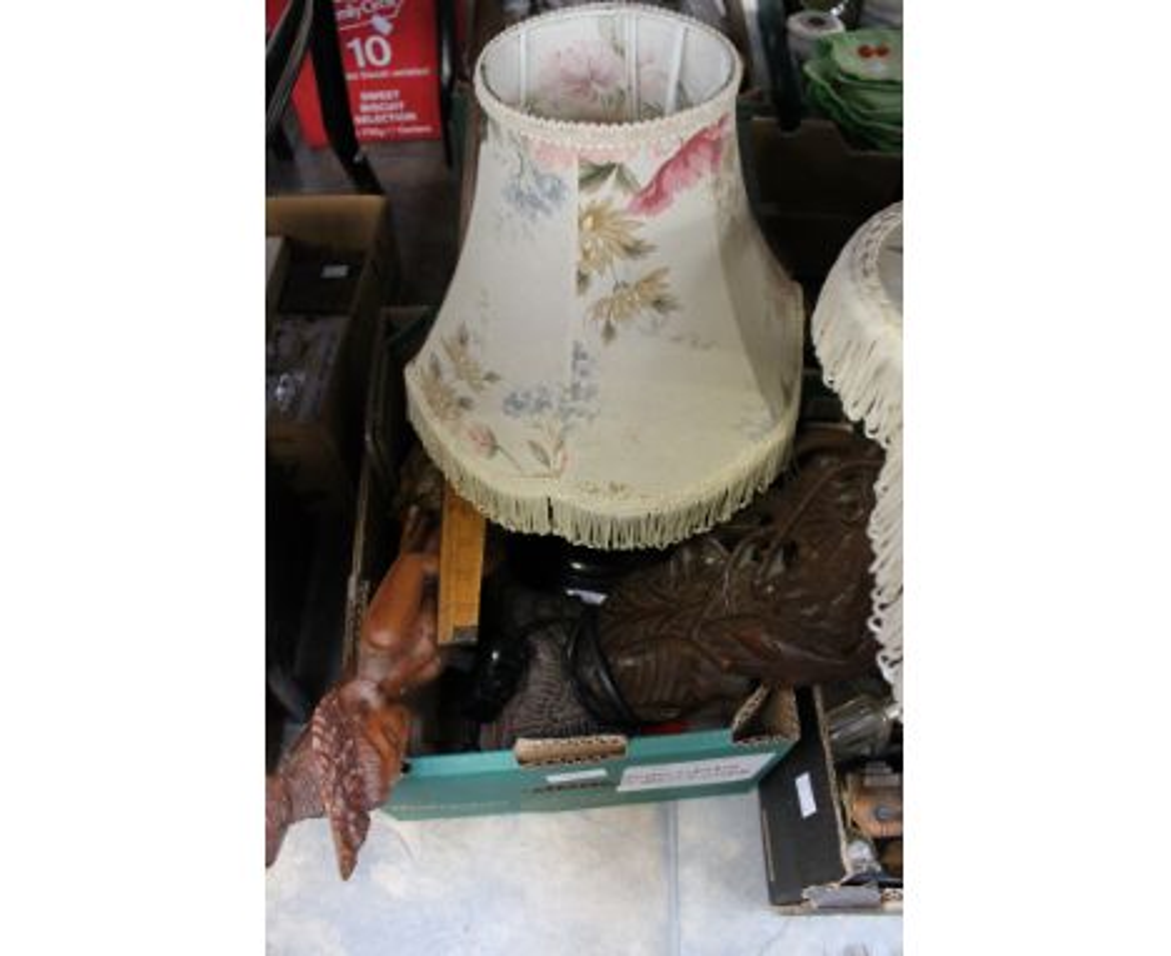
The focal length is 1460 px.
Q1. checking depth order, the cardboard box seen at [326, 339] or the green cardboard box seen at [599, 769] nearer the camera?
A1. The green cardboard box.

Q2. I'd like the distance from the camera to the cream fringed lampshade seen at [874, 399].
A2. ~82.0 cm.

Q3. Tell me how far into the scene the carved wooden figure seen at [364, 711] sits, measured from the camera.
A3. ~108.9 cm.

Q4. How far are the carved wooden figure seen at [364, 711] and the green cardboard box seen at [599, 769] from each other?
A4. ~23.6 cm.

